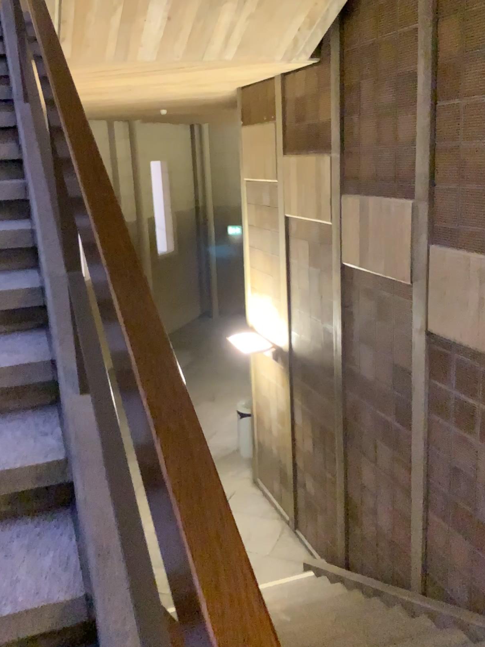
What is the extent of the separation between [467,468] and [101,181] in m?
3.85

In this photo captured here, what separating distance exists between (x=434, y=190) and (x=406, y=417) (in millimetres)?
1729

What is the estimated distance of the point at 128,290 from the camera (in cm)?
76

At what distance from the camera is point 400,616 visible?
4681mm

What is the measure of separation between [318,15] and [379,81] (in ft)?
2.37

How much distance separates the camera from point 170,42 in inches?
186

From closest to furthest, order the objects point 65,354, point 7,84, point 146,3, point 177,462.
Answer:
point 177,462
point 65,354
point 7,84
point 146,3

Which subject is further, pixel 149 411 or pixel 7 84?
pixel 7 84

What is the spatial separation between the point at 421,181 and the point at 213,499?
4039 millimetres

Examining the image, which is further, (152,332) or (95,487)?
(95,487)

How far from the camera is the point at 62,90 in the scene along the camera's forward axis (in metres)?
1.23

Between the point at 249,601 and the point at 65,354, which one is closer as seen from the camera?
the point at 249,601

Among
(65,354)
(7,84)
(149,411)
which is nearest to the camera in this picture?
(149,411)

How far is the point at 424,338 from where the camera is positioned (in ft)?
14.8

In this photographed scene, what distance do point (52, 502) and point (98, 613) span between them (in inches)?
16.7

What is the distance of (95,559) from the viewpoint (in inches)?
52.3

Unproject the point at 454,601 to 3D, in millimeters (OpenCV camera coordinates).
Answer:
(1448, 1893, 4504)

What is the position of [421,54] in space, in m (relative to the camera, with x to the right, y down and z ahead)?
(1.13, -1.69, 3.99)

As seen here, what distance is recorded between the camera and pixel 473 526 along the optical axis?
423 centimetres

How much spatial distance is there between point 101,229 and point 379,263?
4188 millimetres

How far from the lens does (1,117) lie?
3175 millimetres

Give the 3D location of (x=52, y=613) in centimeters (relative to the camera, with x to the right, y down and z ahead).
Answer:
(-40, 62, 140)

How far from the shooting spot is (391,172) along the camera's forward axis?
4.56 metres
